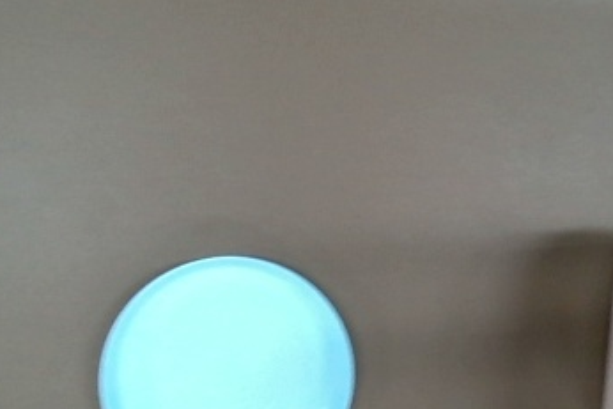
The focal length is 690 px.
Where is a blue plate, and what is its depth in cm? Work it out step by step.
Location: (227, 367)
Endpoints: (100, 378), (353, 378)
Span in pixels = 353 - 100 = 253 px
Physical span ≈ 18.7 cm
Distance = focal length * physical span / span in pixels = 690 * 18.7 / 253 = 51.0 cm
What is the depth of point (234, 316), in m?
0.523
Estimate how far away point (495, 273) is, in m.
0.572
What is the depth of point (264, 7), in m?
0.516
